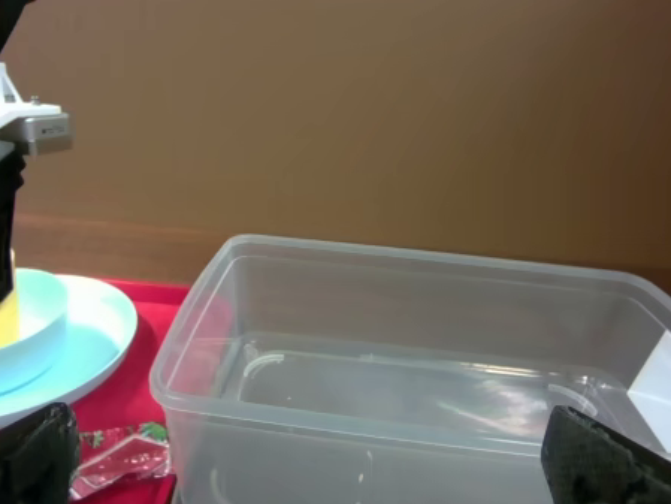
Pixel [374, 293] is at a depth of 37.3 cm.
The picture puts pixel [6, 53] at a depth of 53.5 cm.
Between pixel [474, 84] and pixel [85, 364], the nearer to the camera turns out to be pixel [85, 364].
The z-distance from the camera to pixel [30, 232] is 57.1 cm.
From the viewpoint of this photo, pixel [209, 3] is 51.2 cm away.
